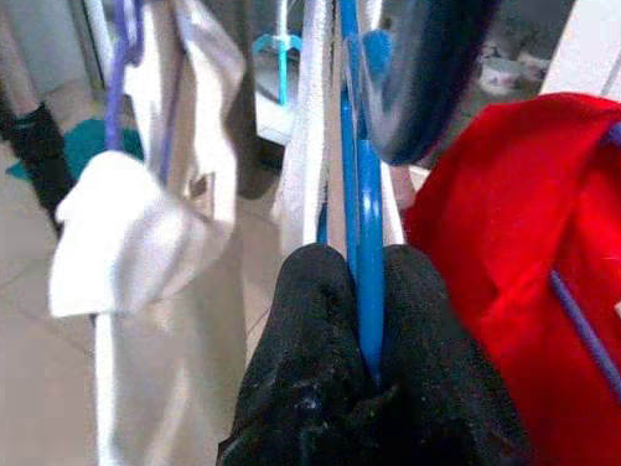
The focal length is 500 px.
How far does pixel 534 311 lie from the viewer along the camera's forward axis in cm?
22.8

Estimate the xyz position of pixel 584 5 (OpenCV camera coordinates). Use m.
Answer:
(0.250, -0.208, 0.447)

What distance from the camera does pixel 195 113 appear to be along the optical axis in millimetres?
305

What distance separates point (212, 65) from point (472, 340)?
27.1cm

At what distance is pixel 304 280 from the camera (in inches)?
3.05

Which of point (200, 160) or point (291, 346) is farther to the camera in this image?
point (200, 160)

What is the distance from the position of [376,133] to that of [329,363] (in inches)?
1.17

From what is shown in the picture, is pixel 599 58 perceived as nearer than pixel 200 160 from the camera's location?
No

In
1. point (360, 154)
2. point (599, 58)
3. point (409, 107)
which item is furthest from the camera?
point (599, 58)

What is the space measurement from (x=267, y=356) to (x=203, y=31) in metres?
0.273

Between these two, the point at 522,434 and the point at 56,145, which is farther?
the point at 56,145

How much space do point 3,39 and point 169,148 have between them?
0.117 meters

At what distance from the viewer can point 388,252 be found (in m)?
0.087

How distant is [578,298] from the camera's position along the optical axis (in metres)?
0.233

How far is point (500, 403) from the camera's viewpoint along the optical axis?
2.42 inches

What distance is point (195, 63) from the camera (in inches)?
11.70

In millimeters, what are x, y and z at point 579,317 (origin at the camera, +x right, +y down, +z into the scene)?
(124, 39, 227)

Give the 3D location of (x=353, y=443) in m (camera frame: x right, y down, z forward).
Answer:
(0.005, 0.025, 0.059)

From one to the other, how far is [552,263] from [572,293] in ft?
0.071

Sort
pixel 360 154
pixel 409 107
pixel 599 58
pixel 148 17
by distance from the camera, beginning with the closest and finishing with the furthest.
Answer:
pixel 409 107, pixel 360 154, pixel 148 17, pixel 599 58

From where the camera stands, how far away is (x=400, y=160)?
2.39 inches

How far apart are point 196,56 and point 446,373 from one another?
27.6 cm

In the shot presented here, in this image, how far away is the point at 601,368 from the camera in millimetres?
221
